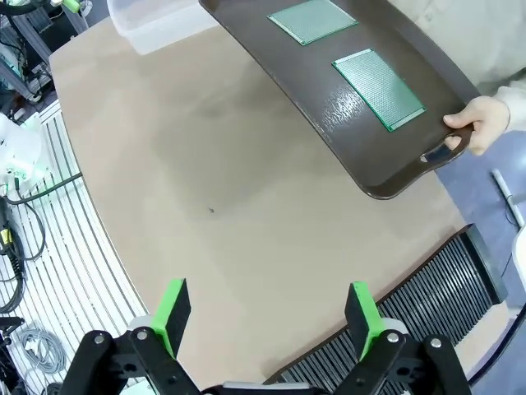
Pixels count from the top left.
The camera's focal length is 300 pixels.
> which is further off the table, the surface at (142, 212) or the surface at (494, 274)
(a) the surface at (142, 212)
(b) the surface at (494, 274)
(b)
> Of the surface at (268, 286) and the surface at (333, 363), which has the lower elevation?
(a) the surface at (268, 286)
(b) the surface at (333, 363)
(a)
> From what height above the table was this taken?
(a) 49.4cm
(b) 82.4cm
(a)
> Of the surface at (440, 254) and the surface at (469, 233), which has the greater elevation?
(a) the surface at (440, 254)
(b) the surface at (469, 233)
(b)
